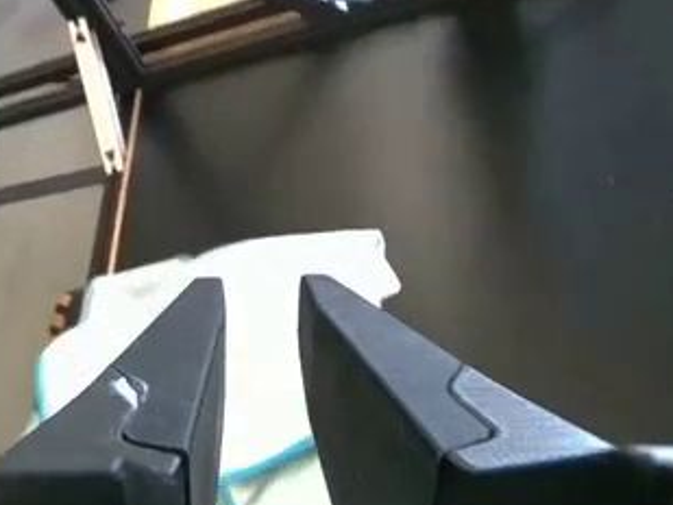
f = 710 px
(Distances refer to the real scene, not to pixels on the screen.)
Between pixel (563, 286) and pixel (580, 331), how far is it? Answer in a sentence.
The estimated distance from pixel (563, 286) to pixel (580, 331) is 33mm.
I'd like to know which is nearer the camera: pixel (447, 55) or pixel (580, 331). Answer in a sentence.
In the comparison between pixel (447, 55) and pixel (580, 331), the closer to the camera is pixel (580, 331).
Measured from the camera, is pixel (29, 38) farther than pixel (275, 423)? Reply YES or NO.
YES
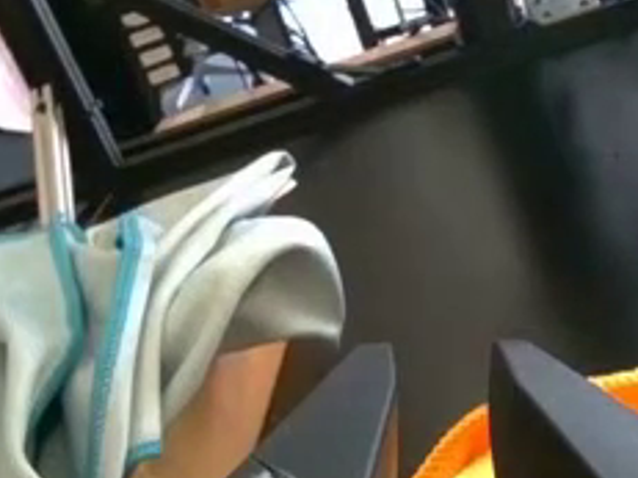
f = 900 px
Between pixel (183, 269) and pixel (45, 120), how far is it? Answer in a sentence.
The estimated distance from pixel (183, 269) to pixel (45, 120) is 506mm.
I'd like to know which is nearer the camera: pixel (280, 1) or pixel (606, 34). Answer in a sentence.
In the comparison between pixel (280, 1) and pixel (606, 34), the closer to the camera is pixel (606, 34).
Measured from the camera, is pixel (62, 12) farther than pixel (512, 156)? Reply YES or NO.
YES
